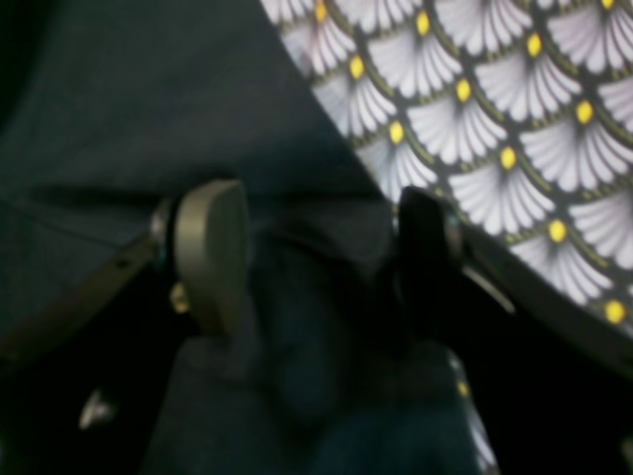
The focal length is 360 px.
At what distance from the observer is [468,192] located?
4.87 inches

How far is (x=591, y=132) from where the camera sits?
0.391ft

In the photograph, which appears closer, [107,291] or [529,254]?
[107,291]

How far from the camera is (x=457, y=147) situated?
126 mm

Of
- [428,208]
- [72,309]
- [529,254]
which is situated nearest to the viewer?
[72,309]

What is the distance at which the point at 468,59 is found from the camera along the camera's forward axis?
128 mm

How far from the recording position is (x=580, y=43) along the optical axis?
0.402 feet

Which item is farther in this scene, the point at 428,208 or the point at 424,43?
the point at 424,43

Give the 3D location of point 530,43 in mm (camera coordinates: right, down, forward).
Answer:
(75, -68, 125)

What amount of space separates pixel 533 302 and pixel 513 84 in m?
0.09

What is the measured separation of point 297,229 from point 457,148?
63 millimetres

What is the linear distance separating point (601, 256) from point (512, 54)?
75 mm

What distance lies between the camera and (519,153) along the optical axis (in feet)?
0.40

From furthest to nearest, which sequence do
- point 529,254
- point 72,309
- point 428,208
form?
point 529,254
point 428,208
point 72,309

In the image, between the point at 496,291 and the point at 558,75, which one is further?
the point at 558,75

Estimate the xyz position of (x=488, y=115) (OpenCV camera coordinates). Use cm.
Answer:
(6.0, -4.2, 12.5)

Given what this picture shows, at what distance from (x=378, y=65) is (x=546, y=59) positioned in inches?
2.26

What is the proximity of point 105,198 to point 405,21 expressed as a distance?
12.9cm

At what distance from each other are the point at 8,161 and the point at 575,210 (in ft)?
0.68

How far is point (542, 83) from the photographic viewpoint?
123 mm

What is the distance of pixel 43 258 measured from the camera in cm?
13.5

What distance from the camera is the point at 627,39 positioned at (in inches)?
4.73

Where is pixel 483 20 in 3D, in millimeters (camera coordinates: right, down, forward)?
(60, -78, 129)
